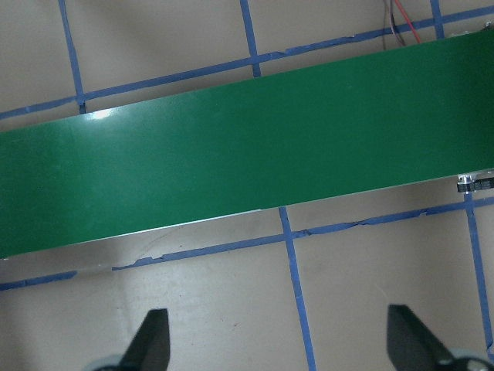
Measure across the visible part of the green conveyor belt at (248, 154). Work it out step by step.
Real size ≈ 14.2 cm
Endpoints: (235, 84), (259, 207)
Size in the image = √((259 - 235)² + (207 - 84)²) = 125 px
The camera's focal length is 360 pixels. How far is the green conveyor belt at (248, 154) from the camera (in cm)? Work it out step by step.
Depth = focal length · real size / size in the image = 360 · 14.2 / 125 = 40.9 cm
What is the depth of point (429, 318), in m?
0.484
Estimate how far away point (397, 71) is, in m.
0.392
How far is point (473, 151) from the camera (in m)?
0.391
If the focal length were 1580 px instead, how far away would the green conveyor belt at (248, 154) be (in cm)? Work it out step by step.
Depth = focal length · real size / size in the image = 1580 · 14.2 / 125 = 179.5 cm
